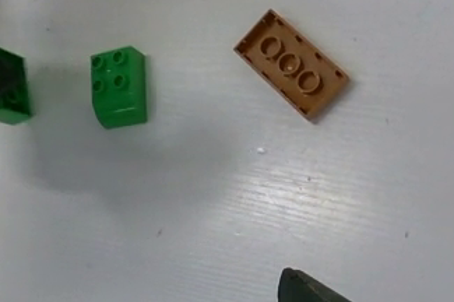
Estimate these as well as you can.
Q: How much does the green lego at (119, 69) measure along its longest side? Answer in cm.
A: 5 centimeters.
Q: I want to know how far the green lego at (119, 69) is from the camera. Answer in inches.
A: 14 inches.
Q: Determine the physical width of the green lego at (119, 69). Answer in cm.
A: 3 centimeters.
